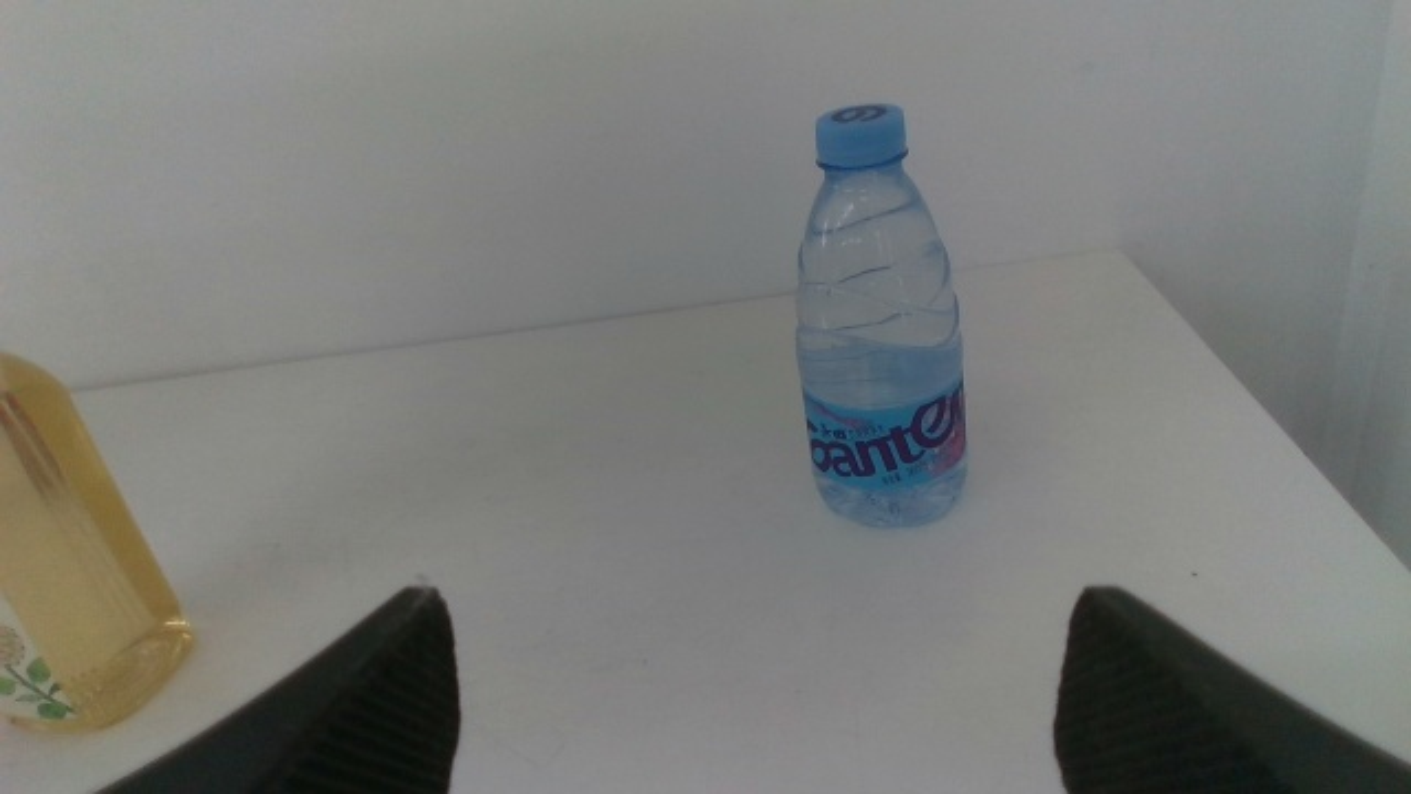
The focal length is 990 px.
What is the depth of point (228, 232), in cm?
62.7
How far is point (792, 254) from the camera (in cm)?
62.4
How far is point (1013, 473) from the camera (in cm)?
43.4
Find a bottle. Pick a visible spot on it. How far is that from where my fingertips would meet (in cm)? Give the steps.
Where the fingertips would meet: at (752, 671), depth ≈ 11.9 cm
Bottle: at (874, 298), depth ≈ 36.6 cm
Ahead = object depth − fingertip depth = 36.6 − 11.9 = 24.7 cm
Right of the fingertips ≈ 6.0 cm
Down from the fingertips ≈ -7.0 cm
Distance = √(ahead² + right² + down²) = √(24.7² + 6.0² + (-7.0)²) = 26.4 cm
